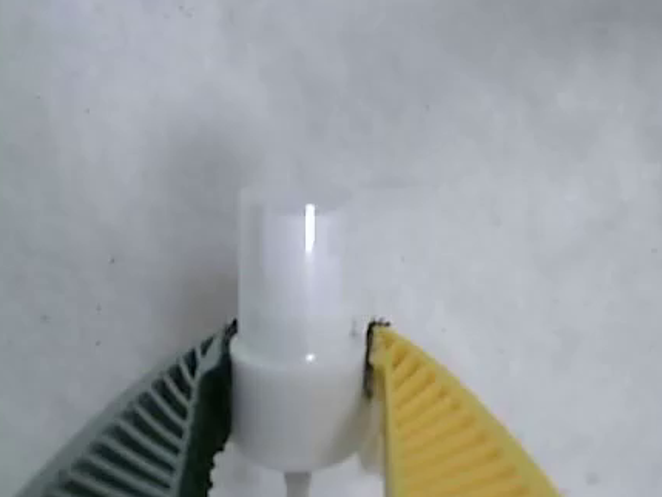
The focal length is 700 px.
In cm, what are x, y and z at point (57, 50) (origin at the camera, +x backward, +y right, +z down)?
(-14.5, -5.8, -4.2)

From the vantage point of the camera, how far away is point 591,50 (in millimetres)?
132

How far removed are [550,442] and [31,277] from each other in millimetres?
114

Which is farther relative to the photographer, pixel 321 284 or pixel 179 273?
pixel 179 273

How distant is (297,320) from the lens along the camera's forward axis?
4.47 inches

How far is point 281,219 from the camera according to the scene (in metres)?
0.111

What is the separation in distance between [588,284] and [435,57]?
5.3 centimetres

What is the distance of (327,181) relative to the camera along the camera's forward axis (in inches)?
5.53

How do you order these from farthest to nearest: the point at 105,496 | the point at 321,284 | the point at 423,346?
the point at 423,346 → the point at 321,284 → the point at 105,496

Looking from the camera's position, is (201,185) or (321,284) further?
(201,185)

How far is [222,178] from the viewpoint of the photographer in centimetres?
14.3

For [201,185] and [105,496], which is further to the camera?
[201,185]

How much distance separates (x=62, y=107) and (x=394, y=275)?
0.078m

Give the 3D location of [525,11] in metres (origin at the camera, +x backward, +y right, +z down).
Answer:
(-0.133, 0.037, -0.045)

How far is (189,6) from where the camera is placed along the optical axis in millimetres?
141

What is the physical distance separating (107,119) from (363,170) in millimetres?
55

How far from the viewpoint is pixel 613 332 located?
136 mm

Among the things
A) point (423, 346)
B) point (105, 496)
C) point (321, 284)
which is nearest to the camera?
point (105, 496)

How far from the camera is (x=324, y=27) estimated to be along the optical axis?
0.138 meters

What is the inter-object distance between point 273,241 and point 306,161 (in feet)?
0.111

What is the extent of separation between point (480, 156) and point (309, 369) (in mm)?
55

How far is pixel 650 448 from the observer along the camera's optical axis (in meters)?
0.137

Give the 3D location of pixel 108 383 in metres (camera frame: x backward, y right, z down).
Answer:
(-0.153, -0.049, 0.030)
